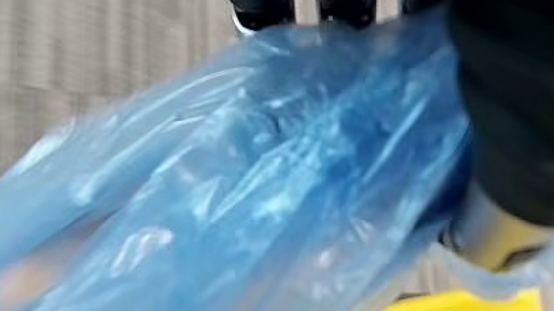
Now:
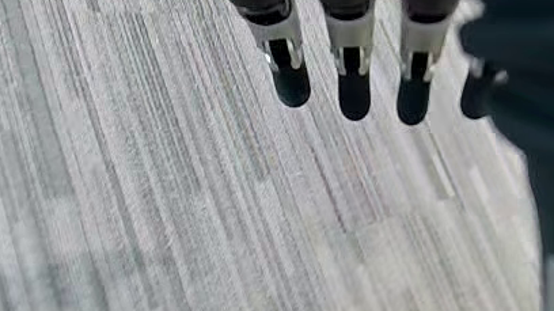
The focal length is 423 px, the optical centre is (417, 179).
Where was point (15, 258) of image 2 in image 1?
out of view
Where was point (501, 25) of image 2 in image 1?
on the gripper
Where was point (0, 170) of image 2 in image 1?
out of view
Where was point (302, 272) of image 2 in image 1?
hidden
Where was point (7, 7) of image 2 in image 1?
out of view
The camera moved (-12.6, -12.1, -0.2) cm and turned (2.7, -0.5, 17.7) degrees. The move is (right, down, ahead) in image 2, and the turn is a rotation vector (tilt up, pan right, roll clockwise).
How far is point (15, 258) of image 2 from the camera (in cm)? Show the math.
Match in image 1: out of view, so can't triangulate
Estimated depth ≈ 43.8 cm
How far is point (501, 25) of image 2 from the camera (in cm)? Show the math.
Match in image 1: it moves with the camera, so can't triangulate
Estimated depth ≈ 6.4 cm
